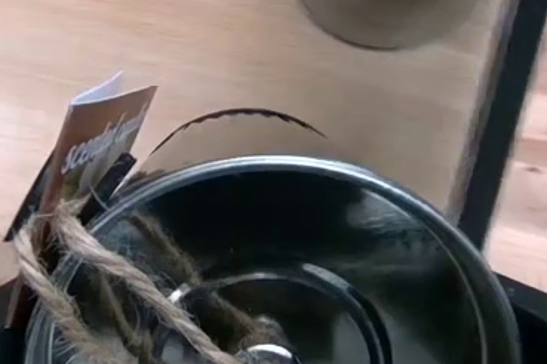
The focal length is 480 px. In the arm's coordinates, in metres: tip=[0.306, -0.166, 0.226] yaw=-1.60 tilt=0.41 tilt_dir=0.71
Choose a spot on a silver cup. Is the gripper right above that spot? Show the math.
Silver cup: at (266, 307)
Where the gripper would land: (263, 270)
Error right in the image ≈ 0.007 m
Error up in the image ≈ 0.001 m
Image right, in the arm's axes = (cos(yaw), sin(yaw)) = (cos(-1.60), sin(-1.60)) = (-0.029, -1.000)
Image up, in the arm's axes = (-sin(yaw), cos(yaw)) = (1.000, -0.029)
Move = error right × image right + error up × image up = 0.007 × (-0.029, -1.000) + 0.001 × (1.000, -0.029) = (0.001, -0.007) m
Goal = tip + move = (0.306, -0.166) + (0.001, -0.007) = (0.307, -0.173) m
Length of the move = √(0.001² + (-0.007)²) = 0.007 m
Lined up (within 0.02 m)? 0.007 < 0.02, so yes
